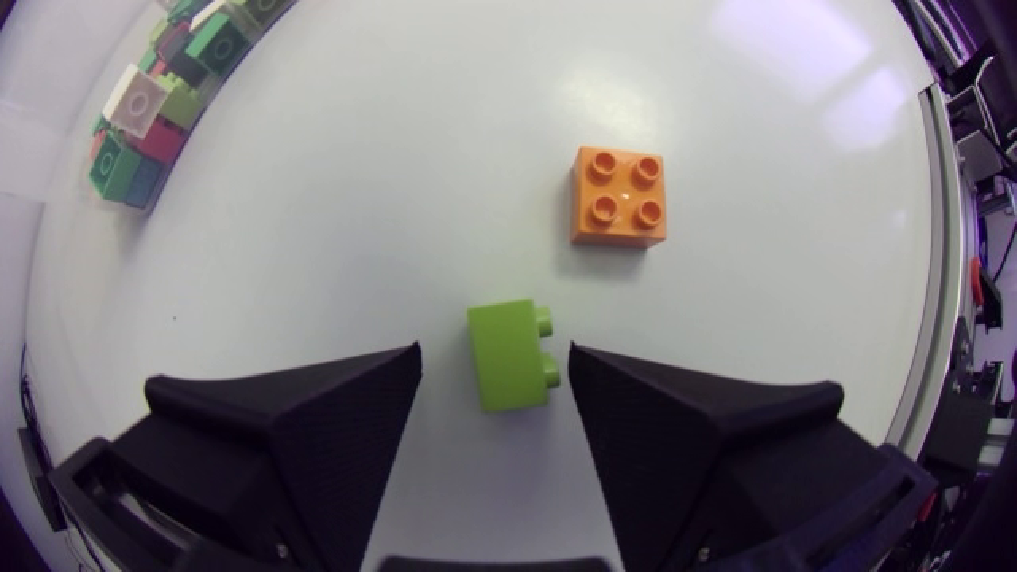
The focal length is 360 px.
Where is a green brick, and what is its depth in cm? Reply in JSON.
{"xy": [517, 371], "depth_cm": 10.0}
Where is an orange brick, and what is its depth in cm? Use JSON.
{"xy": [620, 200], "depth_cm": 11.7}
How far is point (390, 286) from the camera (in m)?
0.136
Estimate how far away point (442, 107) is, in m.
0.146
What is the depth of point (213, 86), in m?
0.151
